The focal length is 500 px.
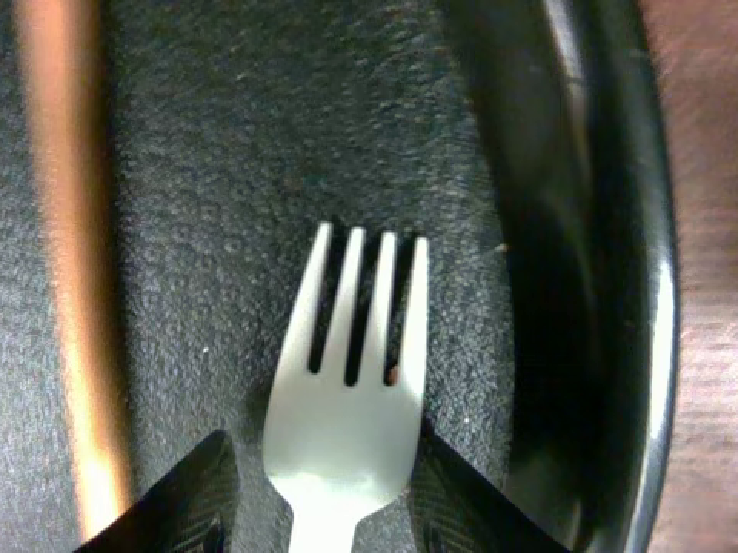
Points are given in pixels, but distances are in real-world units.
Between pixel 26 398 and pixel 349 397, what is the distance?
0.068 m

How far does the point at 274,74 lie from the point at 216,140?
0.048ft

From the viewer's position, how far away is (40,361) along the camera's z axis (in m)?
0.094

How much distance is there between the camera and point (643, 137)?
0.253 ft

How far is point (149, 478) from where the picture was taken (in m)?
0.102

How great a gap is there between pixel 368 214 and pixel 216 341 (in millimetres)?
37

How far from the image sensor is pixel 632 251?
0.264 feet

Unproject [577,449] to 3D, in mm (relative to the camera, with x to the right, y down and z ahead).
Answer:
(37, 31, 92)

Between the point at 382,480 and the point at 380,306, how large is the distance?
32 millimetres

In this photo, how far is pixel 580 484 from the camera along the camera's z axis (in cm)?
9.2

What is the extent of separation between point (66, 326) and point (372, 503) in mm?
68

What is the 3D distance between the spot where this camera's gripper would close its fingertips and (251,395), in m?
0.018

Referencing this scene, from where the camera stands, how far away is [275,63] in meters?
0.079

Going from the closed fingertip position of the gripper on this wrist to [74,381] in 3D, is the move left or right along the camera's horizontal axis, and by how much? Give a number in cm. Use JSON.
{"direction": "left", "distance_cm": 5.1}

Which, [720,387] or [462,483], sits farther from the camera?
[720,387]

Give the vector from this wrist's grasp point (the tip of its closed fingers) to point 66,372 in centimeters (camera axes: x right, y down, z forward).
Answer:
(-5.2, -1.5, 0.1)

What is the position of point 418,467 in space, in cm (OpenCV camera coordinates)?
(0.9, 3.4, 8.9)

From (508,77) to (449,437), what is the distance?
6.5cm

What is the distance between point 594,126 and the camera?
79 mm

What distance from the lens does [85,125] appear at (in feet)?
0.269

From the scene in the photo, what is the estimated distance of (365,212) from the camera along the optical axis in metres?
0.086

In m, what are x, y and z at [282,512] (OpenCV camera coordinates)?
(-0.018, 0.050, 0.103)
